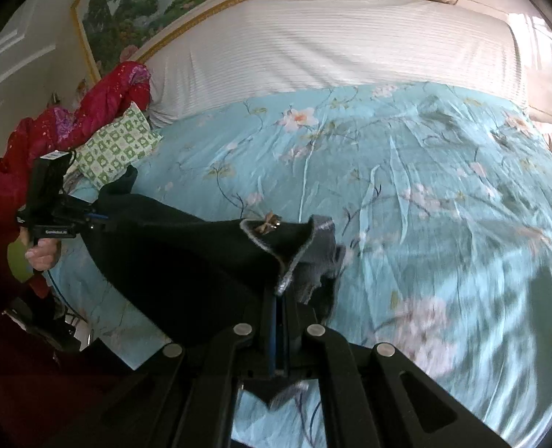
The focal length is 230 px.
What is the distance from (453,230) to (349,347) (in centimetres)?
17.1

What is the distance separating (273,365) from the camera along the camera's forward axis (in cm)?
6.8

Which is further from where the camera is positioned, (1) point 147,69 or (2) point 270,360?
(1) point 147,69

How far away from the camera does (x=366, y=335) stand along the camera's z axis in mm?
131

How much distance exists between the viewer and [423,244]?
0.541ft

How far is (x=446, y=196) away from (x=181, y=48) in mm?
887

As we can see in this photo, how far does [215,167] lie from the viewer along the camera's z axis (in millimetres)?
452

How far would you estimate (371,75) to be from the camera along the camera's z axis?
18.73 inches

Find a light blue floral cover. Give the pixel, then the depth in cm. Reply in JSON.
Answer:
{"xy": [407, 191], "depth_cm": 22.6}

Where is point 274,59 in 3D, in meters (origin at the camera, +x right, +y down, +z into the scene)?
(-0.003, -0.485, 0.535)

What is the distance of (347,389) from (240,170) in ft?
1.33

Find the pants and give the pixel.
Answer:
(176, 264)

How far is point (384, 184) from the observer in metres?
0.25

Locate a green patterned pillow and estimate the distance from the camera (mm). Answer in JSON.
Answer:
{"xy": [117, 149], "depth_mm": 669}

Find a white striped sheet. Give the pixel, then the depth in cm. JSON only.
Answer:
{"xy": [333, 48], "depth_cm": 46.2}

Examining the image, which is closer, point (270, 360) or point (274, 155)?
point (270, 360)

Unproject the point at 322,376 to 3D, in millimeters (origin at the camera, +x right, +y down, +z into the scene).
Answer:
(15, 50, 61)

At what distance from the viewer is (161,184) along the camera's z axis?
492 millimetres

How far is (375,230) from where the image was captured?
19.8cm

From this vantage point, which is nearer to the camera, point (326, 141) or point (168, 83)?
point (326, 141)

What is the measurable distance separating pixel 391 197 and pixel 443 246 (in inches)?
3.48
